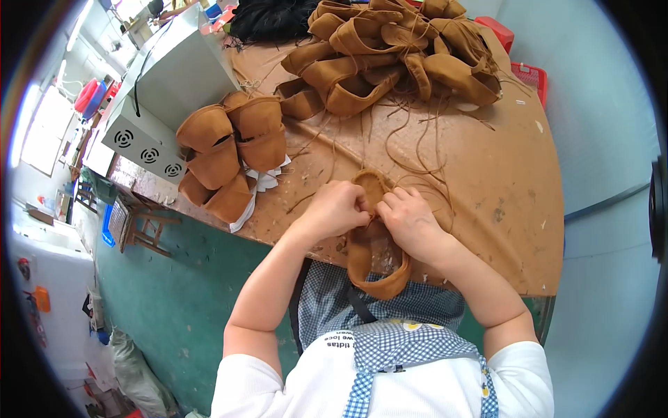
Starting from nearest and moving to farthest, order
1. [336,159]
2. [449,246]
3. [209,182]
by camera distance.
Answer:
1. [449,246]
2. [209,182]
3. [336,159]

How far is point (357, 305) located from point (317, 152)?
1.084 ft

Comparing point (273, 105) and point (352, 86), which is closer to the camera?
point (273, 105)

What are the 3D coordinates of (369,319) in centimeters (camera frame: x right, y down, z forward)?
(6.0, 21.6, 38.1)

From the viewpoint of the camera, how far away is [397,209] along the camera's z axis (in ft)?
1.01

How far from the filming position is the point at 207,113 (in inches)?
10.66

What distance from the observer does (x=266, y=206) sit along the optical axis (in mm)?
425

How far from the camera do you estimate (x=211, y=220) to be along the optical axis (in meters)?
0.43

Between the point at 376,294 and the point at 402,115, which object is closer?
the point at 376,294

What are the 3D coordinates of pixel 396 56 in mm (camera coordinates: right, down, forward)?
(132, -354, 386)

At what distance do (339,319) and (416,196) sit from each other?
11.52 inches

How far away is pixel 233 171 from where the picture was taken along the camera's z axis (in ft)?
1.14

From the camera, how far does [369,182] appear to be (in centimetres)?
38.9

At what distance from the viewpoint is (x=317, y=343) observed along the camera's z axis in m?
0.26

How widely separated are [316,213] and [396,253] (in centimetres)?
17.3

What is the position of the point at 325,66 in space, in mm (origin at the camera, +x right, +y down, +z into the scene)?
(-27, -296, 370)

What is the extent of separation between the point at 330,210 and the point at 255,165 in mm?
184

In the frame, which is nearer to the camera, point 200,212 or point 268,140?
point 268,140

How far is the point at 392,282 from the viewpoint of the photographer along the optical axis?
30.1cm

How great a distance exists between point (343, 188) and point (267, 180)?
0.612 ft

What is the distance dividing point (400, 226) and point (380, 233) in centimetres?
9.0

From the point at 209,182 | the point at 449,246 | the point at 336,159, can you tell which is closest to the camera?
the point at 449,246

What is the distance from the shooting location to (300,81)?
43.1 centimetres
